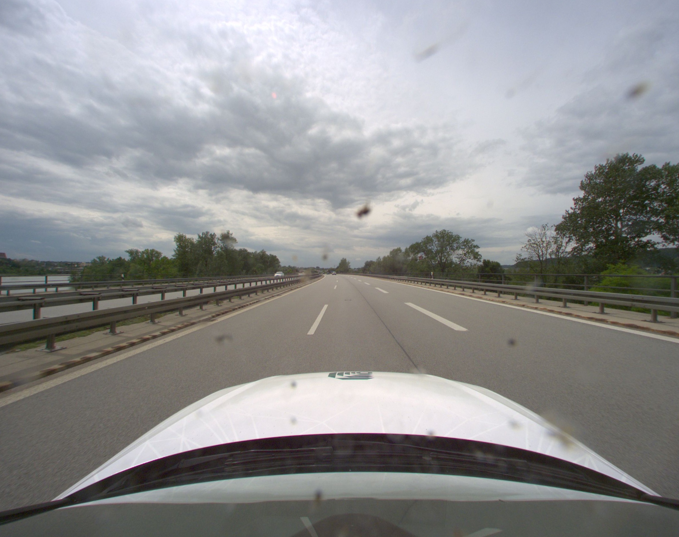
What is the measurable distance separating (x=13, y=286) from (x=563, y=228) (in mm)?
66561

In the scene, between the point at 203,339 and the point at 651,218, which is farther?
the point at 651,218

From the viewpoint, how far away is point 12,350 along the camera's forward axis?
4895 mm

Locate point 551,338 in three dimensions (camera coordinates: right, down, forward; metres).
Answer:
(4.38, 1.42, 5.44)

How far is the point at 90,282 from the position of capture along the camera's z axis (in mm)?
21481

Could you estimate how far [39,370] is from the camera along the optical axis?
169 inches

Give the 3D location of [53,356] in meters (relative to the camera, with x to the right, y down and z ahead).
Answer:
(-5.00, 1.51, 4.85)

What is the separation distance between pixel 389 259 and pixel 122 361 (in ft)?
241

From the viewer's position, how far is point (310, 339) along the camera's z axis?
6046mm

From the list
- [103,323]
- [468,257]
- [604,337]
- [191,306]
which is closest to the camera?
[604,337]

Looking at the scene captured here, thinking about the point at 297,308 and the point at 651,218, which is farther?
the point at 651,218

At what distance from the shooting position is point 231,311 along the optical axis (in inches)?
425

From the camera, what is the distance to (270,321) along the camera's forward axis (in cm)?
832

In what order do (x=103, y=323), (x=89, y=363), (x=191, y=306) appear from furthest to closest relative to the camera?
(x=191, y=306), (x=103, y=323), (x=89, y=363)

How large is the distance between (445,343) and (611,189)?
184 ft

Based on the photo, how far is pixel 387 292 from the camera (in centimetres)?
1828

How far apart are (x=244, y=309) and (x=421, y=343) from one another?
321 inches

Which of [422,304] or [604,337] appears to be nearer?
[604,337]

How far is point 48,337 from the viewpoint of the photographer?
5.66 metres

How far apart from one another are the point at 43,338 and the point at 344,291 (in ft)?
53.6

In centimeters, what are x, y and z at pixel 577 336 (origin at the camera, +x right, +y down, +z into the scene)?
(492, 139, 542)

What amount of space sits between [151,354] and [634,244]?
190ft

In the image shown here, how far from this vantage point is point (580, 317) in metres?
7.39
